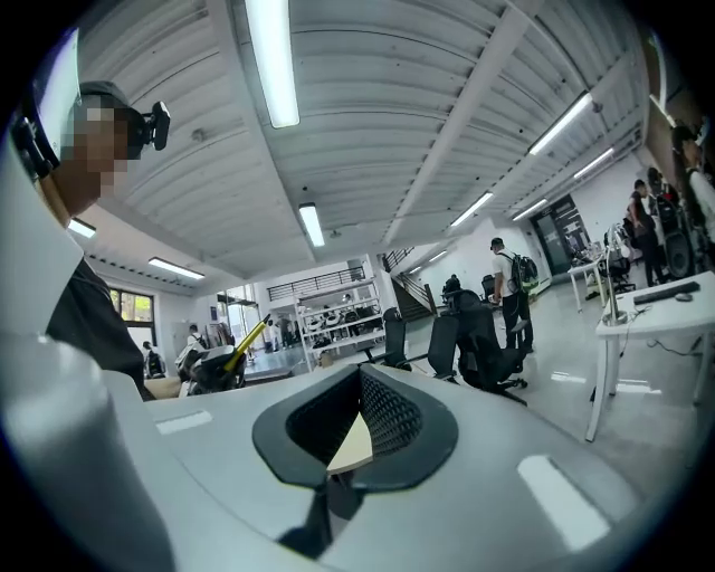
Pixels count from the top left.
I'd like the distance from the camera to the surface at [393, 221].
3.51 meters
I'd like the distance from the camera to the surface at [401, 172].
2.11 meters
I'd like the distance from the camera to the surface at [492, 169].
2.20 meters
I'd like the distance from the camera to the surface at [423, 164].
1.99 meters
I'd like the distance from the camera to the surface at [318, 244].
2.88 meters
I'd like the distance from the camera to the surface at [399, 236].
4.45 meters
